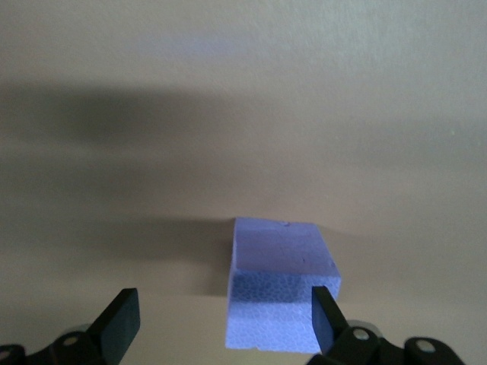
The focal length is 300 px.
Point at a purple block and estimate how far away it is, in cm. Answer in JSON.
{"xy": [281, 258], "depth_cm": 16.7}
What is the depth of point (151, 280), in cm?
22.5
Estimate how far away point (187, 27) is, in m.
0.161
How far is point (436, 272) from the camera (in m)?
0.230
